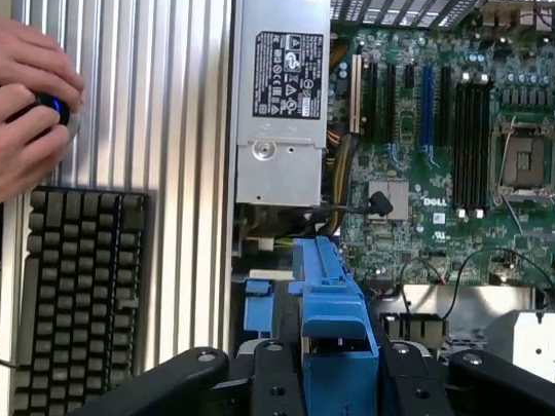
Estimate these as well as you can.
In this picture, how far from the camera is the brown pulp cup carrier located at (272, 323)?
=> Not in the image.
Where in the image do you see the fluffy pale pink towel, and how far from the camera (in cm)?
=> Not visible.
need distance pixel (461, 306) to pixel (403, 45)
=> 31 centimetres.
